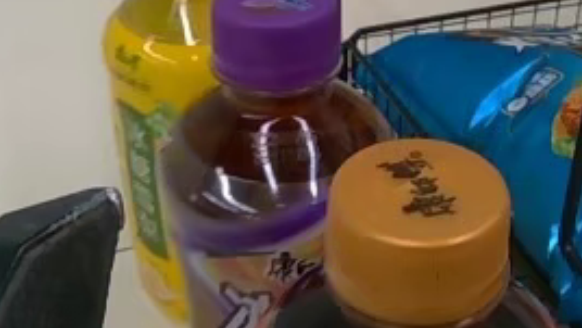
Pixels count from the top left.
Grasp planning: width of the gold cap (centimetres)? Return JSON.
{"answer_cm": 3.0}
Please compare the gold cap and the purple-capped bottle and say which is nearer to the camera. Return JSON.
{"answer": "gold cap"}
